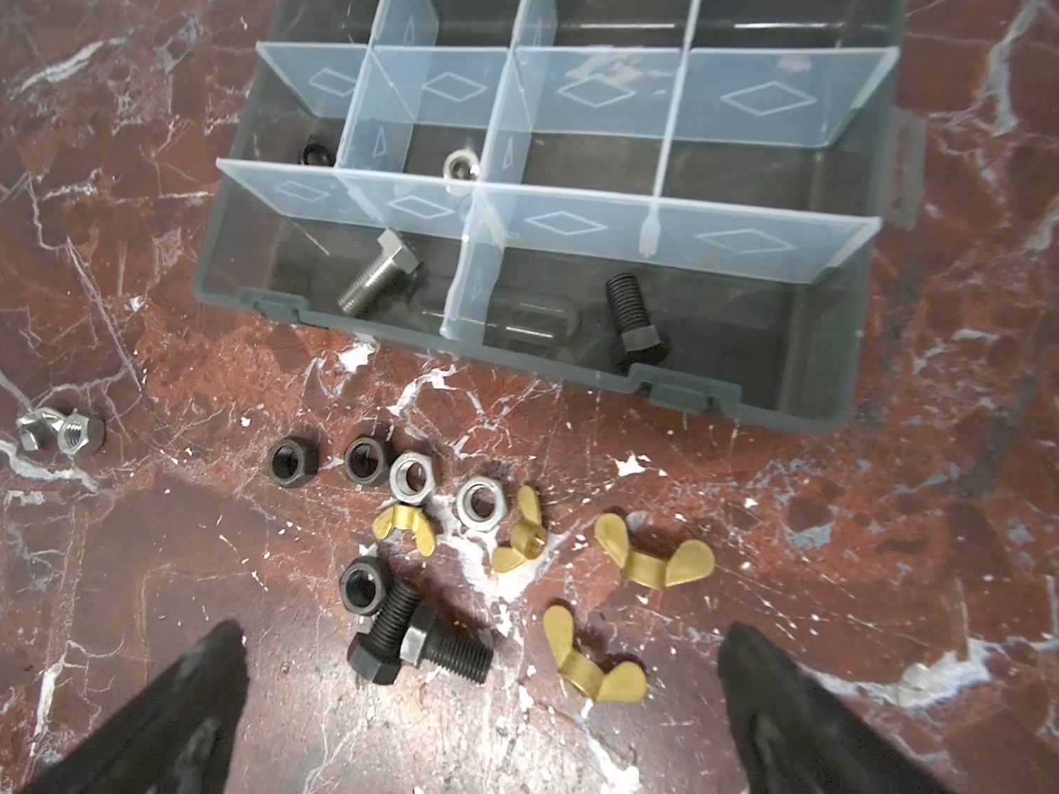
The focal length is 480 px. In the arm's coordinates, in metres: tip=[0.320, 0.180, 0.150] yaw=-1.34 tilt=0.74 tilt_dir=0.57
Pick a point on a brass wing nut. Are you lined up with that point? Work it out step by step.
Brass wing nut: pixel (689, 566)
Going straight down, the gripper lands at: (556, 555)
Offset right in the picture ~ 0.057 m
Offset up in the picture ~ 0.000 m
Picture right, in the arm's axes = (cos(yaw), sin(yaw)) = (cos(-1.34), sin(-1.34)) = (0.229, -0.973)
Picture up, in the arm's axes = (-sin(yaw), cos(yaw)) = (0.973, 0.229)
Move = offset right * picture right + offset up * picture up = 0.057 * (0.229, -0.973) + 0.000 * (0.973, 0.229) = (0.013, -0.055) m
Target = tip + move = (0.320, 0.180) + (0.013, -0.055) = (0.333, 0.125) m
Length of the move = sqrt(0.013**2 + (-0.055)**2) = 0.057 m
Lined up (within 0.02 m)? 0.057 >= 0.02, so no
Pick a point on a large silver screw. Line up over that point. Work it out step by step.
Large silver screw: pixel (398, 260)
Going straight down, the gripper lands at: (556, 555)
Offset right in the picture ~ -0.074 m
Offset up in the picture ~ 0.139 m
Picture right, in the arm's axes = (cos(yaw), sin(yaw)) = (cos(-1.34), sin(-1.34)) = (0.229, -0.973)
Picture up, in the arm's axes = (-sin(yaw), cos(yaw)) = (0.973, 0.229)
Move = offset right * picture right + offset up * picture up = -0.074 * (0.229, -0.973) + 0.139 * (0.973, 0.229) = (0.118, 0.104) m
Target = tip + move = (0.320, 0.180) + (0.118, 0.104) = (0.438, 0.284) m
Length of the move = sqrt(0.118**2 + 0.104**2) = 0.157 m
Lined up already (within 0.02 m)? 0.157 >= 0.02, so no
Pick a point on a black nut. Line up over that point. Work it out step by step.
Black nut: pixel (364, 580)
Going straight down, the gripper lands at: (556, 555)
Offset right in the picture ~ -0.099 m
Offset up in the picture ~ -0.014 m
Picture right, in the arm's axes = (cos(yaw), sin(yaw)) = (cos(-1.34), sin(-1.34)) = (0.229, -0.973)
Picture up, in the arm's axes = (-sin(yaw), cos(yaw)) = (0.973, 0.229)
Move = offset right * picture right + offset up * picture up = -0.099 * (0.229, -0.973) + (-0.014) * (0.973, 0.229) = (-0.036, 0.093) m
Target = tip + move = (0.320, 0.180) + (-0.036, 0.093) = (0.284, 0.273) m
Length of the move = sqrt((-0.036)**2 + 0.093**2) = 0.100 m
Lined up already (within 0.02 m)? 0.100 >= 0.02, so no
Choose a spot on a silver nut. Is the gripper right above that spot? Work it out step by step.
Silver nut: pixel (82, 431)
Going straight down, the gripper lands at: (556, 555)
Offset right in the picture ~ -0.295 m
Offset up in the picture ~ 0.063 m
Picture right, in the arm's axes = (cos(yaw), sin(yaw)) = (cos(-1.34), sin(-1.34)) = (0.229, -0.973)
Picture up, in the arm's axes = (-sin(yaw), cos(yaw)) = (0.973, 0.229)
Move = offset right * picture right + offset up * picture up = -0.295 * (0.229, -0.973) + 0.063 * (0.973, 0.229) = (-0.006, 0.301) m
Target = tip + move = (0.320, 0.180) + (-0.006, 0.301) = (0.314, 0.481) m
Length of the move = sqrt((-0.006)**2 + 0.301**2) = 0.301 m
Lined up (within 0.02 m)? 0.301 >= 0.02, so no
